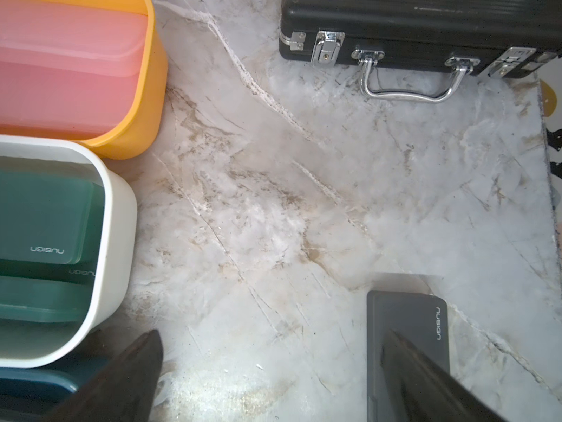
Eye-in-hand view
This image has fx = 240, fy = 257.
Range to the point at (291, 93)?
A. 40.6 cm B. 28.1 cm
B.
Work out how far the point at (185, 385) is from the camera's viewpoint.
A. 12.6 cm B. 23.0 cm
B.
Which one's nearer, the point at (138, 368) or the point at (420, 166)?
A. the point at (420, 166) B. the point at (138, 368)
B.
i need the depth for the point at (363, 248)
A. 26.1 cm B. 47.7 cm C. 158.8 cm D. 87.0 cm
A.
